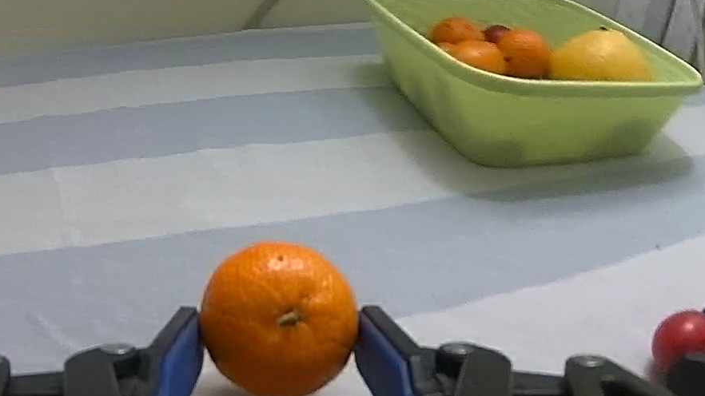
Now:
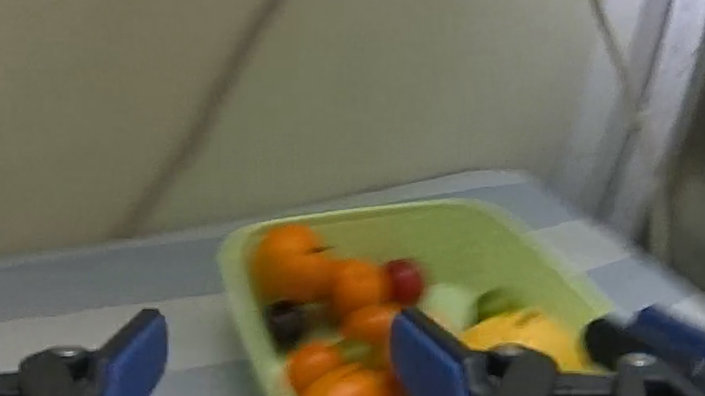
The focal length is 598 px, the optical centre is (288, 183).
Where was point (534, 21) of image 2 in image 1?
out of view
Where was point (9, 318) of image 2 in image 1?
[164, 67]
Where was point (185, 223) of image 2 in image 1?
[305, 22]
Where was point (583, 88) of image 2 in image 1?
out of view
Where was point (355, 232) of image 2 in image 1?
[459, 4]
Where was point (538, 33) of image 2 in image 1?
out of view
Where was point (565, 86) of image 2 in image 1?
out of view
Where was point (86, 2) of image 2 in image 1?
out of view
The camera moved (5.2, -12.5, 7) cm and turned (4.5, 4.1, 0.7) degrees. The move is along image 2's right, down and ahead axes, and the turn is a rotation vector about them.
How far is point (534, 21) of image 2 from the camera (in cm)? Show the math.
In image 1: out of view, so can't triangulate
Estimated depth ≈ 46.7 cm
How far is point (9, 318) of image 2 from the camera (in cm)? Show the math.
In image 1: (164, 67)
Lens distortion: too large to triangulate
Estimated depth ≈ 31.5 cm
